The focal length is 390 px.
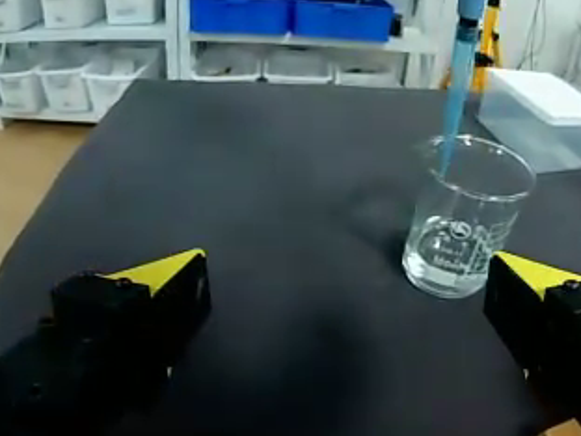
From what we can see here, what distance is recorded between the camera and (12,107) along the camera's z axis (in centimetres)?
169.3

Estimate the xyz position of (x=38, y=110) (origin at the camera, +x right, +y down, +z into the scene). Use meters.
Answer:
(-1.353, -0.455, 1.716)

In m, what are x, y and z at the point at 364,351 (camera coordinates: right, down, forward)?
(0.036, 0.072, 0.199)

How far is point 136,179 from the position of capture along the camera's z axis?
309 millimetres

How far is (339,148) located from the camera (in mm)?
360

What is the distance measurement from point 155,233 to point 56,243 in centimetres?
7.5

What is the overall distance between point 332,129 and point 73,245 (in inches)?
10.47

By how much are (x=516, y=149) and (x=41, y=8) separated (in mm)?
2178

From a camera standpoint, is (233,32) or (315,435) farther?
(233,32)

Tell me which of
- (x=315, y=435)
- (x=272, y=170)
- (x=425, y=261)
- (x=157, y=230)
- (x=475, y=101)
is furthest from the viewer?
(x=475, y=101)

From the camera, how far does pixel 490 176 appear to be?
197 millimetres

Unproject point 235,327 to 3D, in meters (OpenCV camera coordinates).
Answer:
(-0.031, 0.061, 0.211)

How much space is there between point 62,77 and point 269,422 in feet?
6.324

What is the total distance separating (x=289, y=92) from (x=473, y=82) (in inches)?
52.69

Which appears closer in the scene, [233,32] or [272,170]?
[272,170]

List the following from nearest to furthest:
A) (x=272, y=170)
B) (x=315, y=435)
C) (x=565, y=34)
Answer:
1. (x=315, y=435)
2. (x=272, y=170)
3. (x=565, y=34)

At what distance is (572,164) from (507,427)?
30.2cm

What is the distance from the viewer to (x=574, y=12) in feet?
5.951

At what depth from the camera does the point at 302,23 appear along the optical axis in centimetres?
142.3

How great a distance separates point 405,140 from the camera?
1.234 feet

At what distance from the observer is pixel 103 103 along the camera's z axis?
168.0 centimetres

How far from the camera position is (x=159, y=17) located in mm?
1572

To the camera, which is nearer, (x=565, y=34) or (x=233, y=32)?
(x=233, y=32)
